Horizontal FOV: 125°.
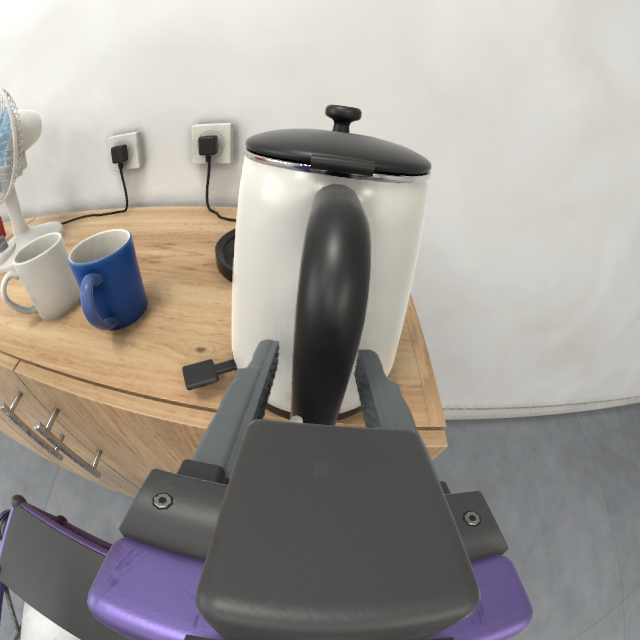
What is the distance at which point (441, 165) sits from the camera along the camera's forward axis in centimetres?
50.3

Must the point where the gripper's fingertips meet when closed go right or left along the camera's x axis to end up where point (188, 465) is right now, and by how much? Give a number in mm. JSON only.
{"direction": "left", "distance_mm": 34}

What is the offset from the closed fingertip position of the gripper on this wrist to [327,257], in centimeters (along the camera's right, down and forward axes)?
(0.4, -4.1, -8.1)

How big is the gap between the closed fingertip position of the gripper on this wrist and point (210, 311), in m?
0.208

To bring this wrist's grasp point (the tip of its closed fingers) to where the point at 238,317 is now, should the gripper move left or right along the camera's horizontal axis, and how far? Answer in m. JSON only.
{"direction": "left", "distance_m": 0.058}

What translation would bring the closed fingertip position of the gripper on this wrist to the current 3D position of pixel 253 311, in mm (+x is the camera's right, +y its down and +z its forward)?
(-42, -27, 19)

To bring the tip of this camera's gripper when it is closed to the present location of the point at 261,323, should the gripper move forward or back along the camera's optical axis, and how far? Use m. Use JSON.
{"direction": "forward", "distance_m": 0.019}

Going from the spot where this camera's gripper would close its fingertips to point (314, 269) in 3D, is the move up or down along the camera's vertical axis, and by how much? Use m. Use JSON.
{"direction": "up", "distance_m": 0.037}

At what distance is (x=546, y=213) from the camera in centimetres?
53.3

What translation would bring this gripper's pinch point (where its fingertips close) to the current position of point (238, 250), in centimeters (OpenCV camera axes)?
(-5.1, -6.7, 1.2)

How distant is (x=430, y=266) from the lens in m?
0.668

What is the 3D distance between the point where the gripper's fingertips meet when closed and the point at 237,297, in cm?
7.5

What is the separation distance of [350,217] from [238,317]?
13.9 cm

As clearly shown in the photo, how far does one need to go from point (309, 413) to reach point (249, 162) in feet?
0.438

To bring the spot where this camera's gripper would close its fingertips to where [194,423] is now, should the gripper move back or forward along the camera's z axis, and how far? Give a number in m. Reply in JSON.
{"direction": "forward", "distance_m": 0.058}

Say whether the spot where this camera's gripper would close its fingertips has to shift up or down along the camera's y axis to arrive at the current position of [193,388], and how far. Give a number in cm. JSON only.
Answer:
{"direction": "down", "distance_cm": 3.5}

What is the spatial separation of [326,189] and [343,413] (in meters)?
0.177

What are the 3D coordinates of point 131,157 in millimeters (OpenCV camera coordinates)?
(-411, -354, 476)

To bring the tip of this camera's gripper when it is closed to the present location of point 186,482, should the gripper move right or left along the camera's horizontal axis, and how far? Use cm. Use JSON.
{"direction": "left", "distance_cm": 2.8}

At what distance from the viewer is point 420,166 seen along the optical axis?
0.134 m
